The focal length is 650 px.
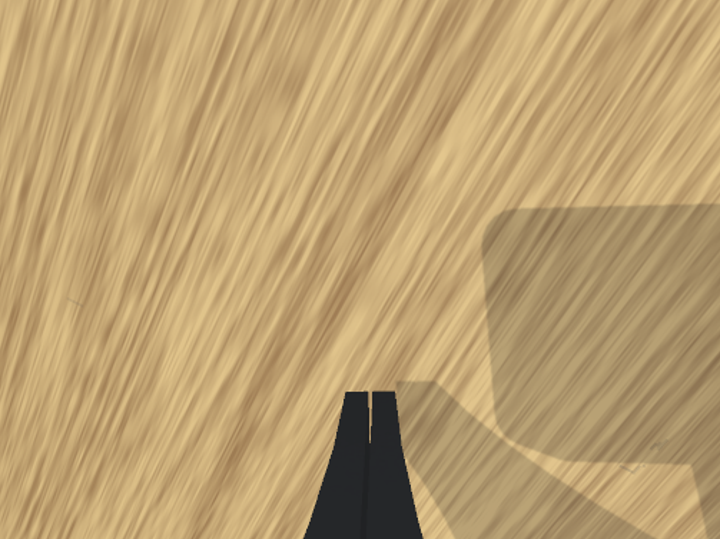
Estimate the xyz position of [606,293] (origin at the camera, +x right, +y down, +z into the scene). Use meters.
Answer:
(0.046, 0.004, 0.119)

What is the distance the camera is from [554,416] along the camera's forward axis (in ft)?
0.430

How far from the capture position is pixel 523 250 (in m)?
0.119

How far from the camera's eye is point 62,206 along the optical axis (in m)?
0.131

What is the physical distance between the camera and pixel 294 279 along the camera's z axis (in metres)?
0.129

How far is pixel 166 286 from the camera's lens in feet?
0.440

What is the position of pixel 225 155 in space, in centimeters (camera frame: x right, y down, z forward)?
(-2.5, -2.1, 12.1)

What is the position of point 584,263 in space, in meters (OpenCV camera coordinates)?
(0.041, -0.001, 0.118)

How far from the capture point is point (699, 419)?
0.126 meters

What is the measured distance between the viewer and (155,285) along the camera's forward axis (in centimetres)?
13.4

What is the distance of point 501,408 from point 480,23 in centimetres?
7.4

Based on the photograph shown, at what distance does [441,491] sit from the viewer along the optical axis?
0.469 feet

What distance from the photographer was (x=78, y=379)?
0.483 ft
